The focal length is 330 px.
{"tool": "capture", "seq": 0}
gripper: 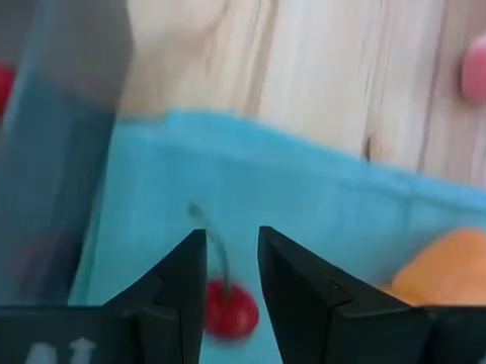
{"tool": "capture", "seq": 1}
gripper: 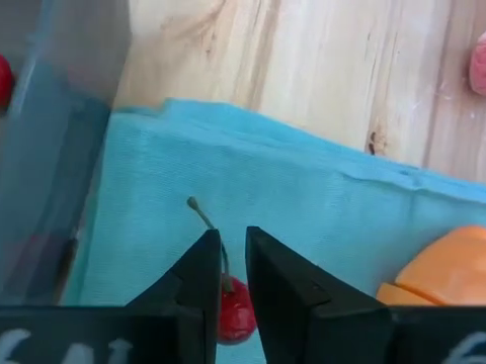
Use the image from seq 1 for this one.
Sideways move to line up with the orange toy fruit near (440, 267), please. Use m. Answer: 0.07m to the right
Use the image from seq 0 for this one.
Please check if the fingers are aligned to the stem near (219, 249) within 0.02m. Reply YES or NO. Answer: YES
